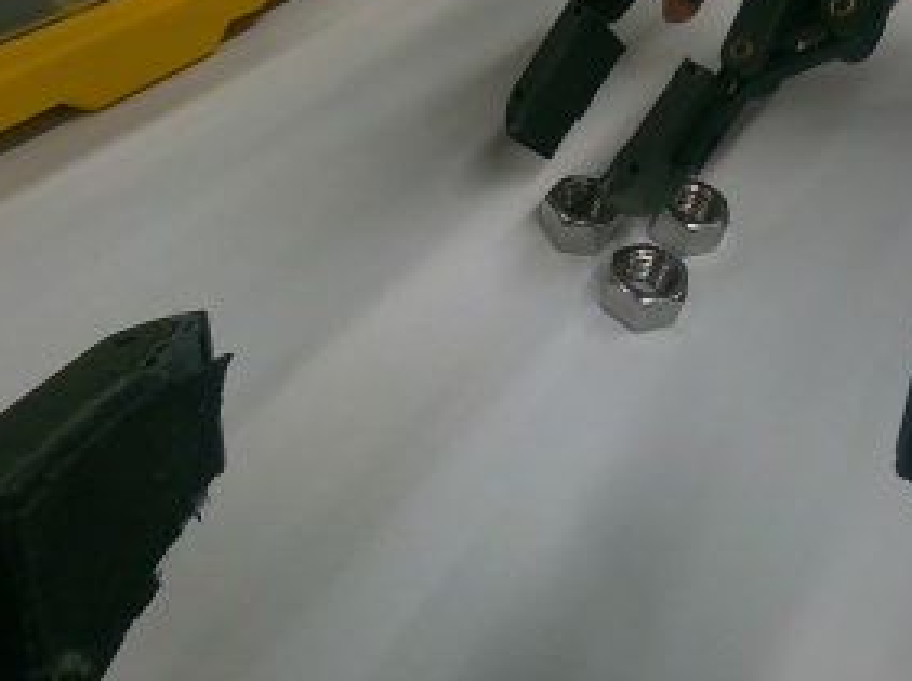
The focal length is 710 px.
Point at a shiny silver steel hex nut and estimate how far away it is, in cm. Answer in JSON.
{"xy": [647, 280], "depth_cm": 19.3}
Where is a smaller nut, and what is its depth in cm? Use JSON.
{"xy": [576, 218], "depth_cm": 20.5}
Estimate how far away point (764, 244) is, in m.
0.22
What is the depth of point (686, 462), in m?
0.17
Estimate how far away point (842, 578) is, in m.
0.16
